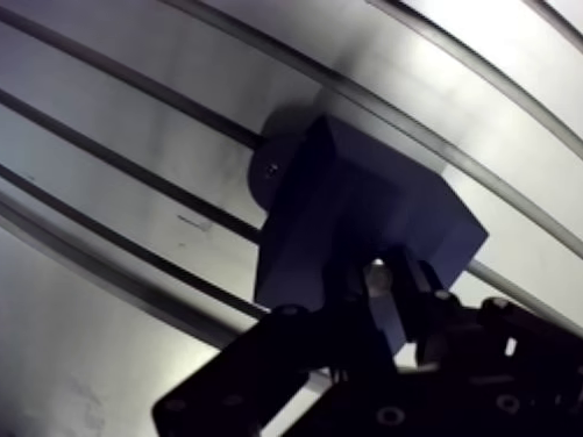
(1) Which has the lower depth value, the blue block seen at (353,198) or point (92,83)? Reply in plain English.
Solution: The blue block seen at (353,198) is closer to the camera.
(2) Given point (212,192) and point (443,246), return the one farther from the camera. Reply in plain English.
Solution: Point (212,192), I'd say.
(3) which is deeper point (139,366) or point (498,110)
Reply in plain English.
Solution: That's point (139,366).
